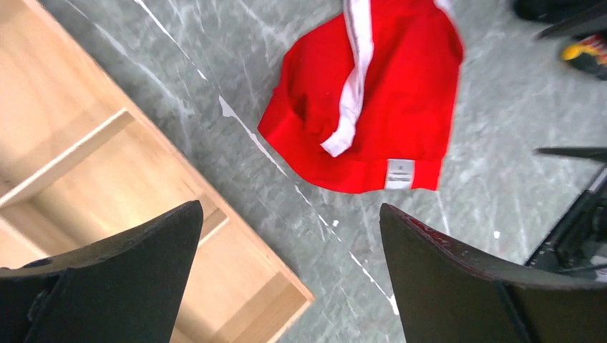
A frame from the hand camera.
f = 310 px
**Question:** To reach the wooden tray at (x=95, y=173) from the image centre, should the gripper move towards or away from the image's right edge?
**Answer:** Away from.

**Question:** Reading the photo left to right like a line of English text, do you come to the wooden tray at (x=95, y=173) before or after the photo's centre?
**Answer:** Before.

